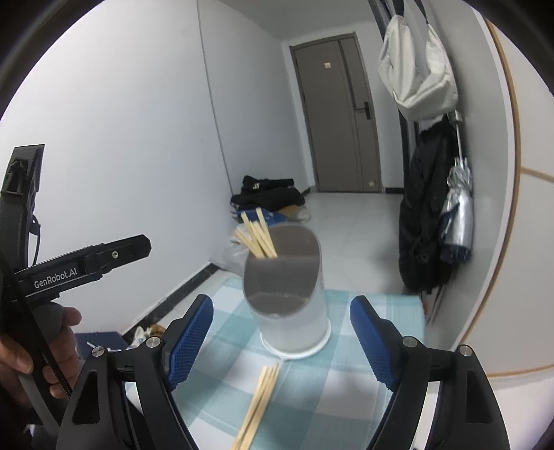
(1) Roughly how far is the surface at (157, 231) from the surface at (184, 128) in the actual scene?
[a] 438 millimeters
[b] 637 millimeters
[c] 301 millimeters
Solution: b
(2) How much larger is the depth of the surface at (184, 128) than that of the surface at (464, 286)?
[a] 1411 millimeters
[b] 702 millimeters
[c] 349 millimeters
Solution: b
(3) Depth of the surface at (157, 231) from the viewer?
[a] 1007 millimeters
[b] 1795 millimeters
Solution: a
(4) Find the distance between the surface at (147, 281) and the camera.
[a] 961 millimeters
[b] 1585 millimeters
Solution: a
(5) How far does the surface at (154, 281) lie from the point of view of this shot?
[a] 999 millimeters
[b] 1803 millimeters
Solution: a
